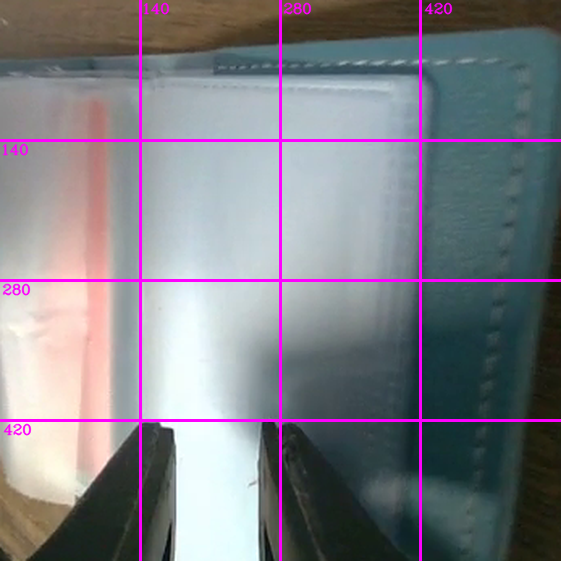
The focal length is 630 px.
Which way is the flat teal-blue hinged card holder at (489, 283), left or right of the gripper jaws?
Right
